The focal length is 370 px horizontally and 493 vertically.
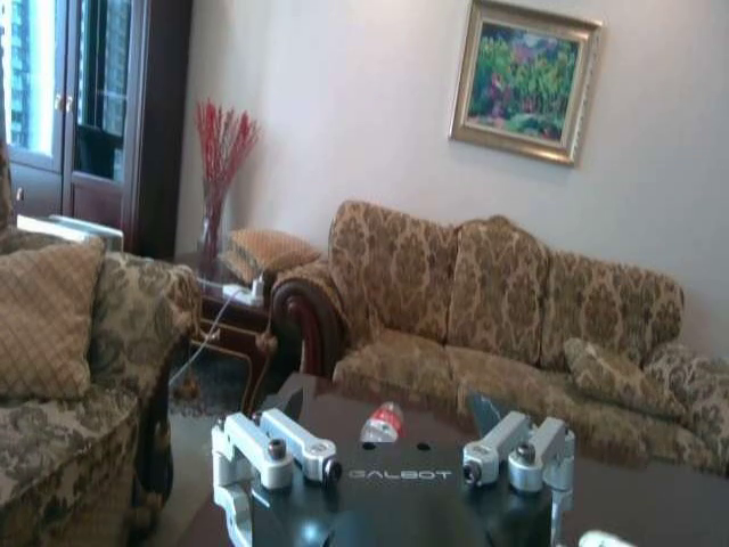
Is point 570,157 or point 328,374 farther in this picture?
point 570,157

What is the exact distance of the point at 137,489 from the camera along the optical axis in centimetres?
111.9

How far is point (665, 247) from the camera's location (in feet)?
7.59

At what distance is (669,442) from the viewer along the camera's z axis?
4.925 feet

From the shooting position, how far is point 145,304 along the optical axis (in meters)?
1.10

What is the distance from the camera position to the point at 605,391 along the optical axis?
1.67 metres

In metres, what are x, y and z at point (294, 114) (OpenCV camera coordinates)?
(-0.500, -0.807, 2.443)

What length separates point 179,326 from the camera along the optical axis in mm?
1122

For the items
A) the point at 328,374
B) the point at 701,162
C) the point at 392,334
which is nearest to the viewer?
the point at 328,374

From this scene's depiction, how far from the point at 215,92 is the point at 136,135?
573 mm

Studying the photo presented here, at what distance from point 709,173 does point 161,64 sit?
3368 mm

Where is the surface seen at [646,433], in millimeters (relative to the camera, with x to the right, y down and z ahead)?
(1145, 487, 1514)

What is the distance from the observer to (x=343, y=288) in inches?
67.32

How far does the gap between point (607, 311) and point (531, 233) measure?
1.864ft

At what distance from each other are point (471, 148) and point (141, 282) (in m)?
1.95

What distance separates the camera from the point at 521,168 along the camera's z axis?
2364mm

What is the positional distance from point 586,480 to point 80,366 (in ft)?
4.35

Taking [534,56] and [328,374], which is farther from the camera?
[534,56]

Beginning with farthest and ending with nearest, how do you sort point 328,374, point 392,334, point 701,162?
point 701,162 > point 392,334 > point 328,374

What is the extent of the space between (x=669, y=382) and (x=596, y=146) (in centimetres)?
111.8

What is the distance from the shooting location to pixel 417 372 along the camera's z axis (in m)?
1.59

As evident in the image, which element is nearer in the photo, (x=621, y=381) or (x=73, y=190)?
(x=621, y=381)

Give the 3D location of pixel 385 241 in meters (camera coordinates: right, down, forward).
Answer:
(0.092, -0.157, 2.156)
